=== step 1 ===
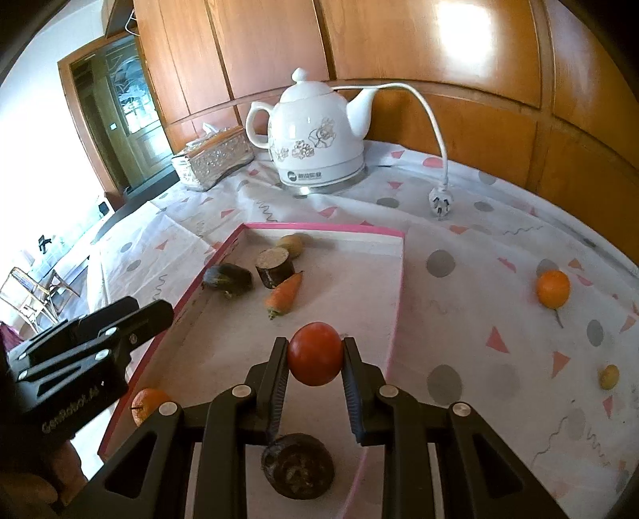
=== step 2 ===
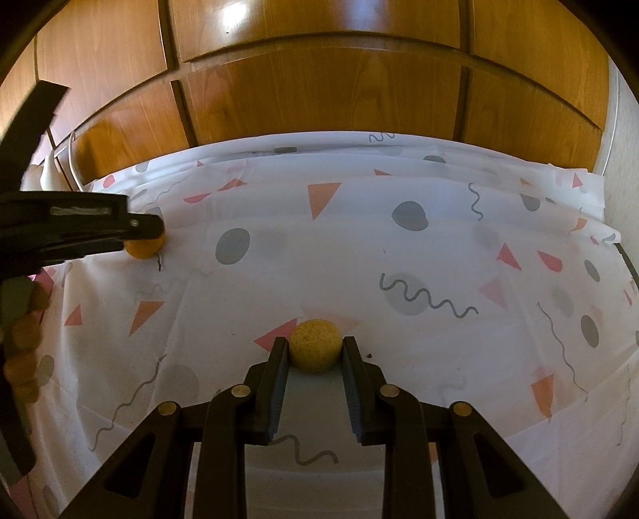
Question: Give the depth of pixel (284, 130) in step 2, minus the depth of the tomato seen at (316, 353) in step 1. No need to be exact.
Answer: 18 cm

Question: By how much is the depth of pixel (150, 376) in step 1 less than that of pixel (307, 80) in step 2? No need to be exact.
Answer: 6 cm

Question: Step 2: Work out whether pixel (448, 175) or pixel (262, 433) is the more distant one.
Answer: pixel (448, 175)

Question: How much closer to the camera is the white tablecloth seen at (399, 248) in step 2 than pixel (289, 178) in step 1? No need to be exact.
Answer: 19 cm

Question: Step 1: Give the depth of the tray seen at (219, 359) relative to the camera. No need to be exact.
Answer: approximately 19 cm

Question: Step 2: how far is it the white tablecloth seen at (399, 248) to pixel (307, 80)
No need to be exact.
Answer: approximately 24 cm

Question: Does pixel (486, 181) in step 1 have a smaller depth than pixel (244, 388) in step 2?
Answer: no

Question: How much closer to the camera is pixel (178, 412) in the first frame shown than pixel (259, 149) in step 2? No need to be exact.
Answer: 22 cm

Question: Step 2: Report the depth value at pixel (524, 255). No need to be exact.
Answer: approximately 15 cm

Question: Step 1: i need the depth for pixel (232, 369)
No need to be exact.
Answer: approximately 18 cm

